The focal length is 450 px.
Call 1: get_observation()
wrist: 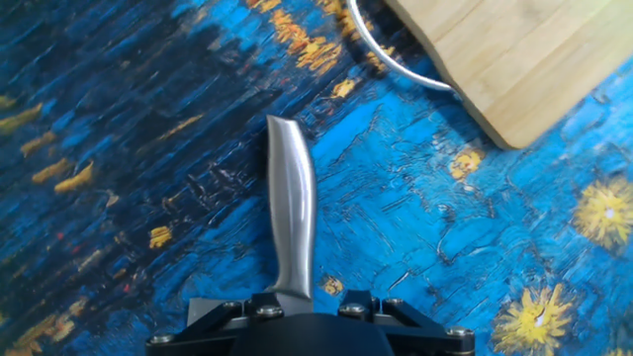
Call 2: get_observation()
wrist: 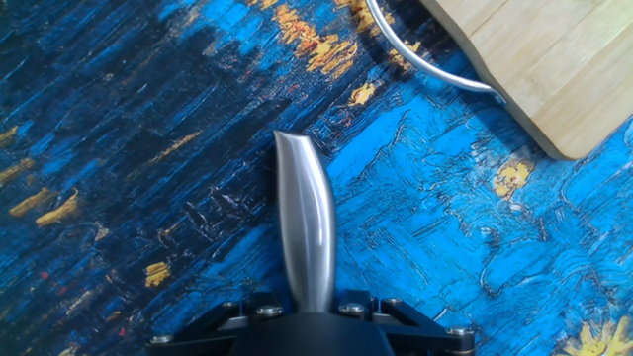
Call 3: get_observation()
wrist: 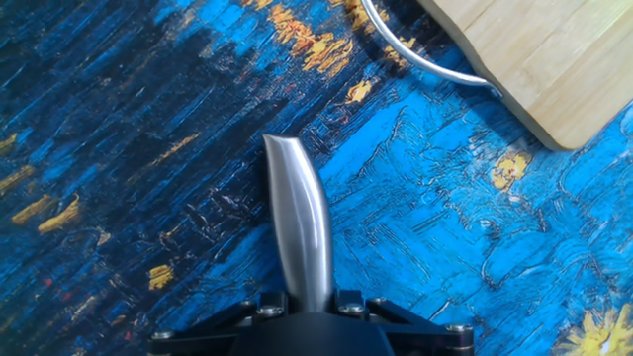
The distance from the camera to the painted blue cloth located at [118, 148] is 10.0 inches.
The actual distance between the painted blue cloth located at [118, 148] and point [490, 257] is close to 8.8 inches.
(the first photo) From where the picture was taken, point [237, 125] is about 11.8 inches away.
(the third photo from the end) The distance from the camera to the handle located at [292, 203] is 11.2 inches.
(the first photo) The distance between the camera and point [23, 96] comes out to 11.4 inches.
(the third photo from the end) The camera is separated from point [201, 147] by 11.7 inches.
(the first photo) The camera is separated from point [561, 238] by 12.4 inches.
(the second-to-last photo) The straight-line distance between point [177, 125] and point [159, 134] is 0.5 inches.
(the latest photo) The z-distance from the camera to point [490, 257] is 10.3 inches.
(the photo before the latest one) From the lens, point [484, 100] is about 10.3 inches away.
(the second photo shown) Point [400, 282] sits 10.3 inches from the camera.
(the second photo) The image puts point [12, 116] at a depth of 9.9 inches.
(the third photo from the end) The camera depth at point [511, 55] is 11.7 inches.
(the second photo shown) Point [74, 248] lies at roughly 10.0 inches from the camera.
